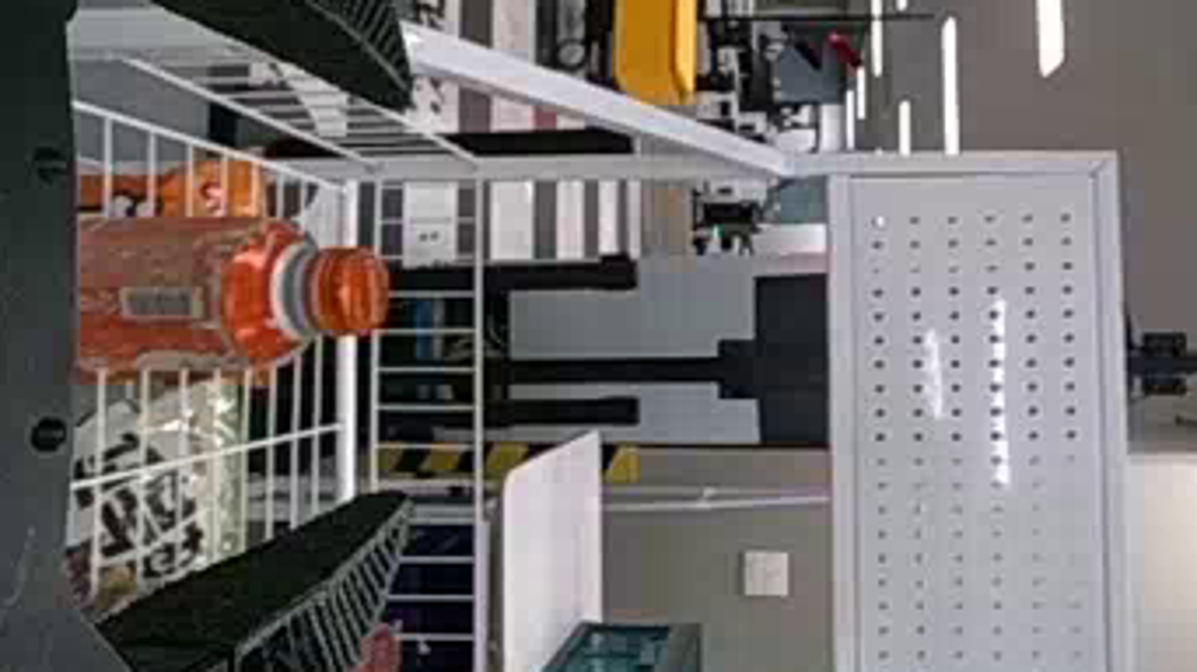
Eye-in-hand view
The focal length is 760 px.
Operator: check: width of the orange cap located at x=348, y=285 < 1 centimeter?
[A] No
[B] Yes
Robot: A
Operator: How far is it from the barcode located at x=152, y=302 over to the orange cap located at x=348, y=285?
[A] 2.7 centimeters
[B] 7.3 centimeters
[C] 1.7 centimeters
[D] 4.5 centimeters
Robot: B
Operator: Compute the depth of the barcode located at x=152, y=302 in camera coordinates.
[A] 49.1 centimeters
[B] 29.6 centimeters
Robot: B
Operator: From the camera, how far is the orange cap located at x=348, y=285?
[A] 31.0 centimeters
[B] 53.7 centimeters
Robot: A
